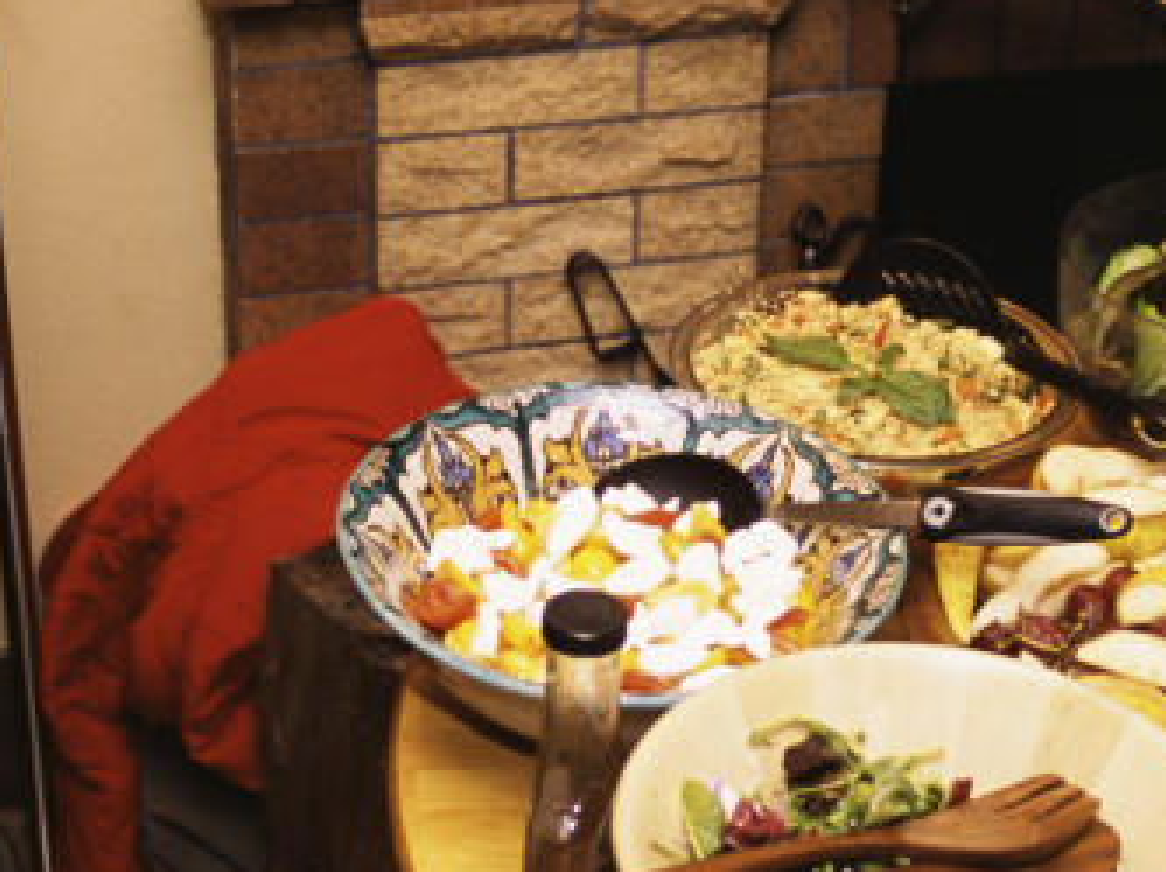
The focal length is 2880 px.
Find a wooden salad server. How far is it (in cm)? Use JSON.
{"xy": [908, 838], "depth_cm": 122.0}
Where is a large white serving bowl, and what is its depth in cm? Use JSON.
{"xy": [989, 754], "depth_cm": 133.8}
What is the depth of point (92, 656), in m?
2.050
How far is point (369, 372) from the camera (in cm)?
207.3
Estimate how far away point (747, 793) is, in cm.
130.2
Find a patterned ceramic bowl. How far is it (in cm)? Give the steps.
Location: (565, 457)
Edges: (341, 506), (908, 548)
Span in the image = √((908 - 341)² + (548 - 506)²) = 569 px
Physical span ≈ 31.1 cm
Depth = focal length × physical span / span in the image = 2880 × 31.1 / 569 = 157.4 cm
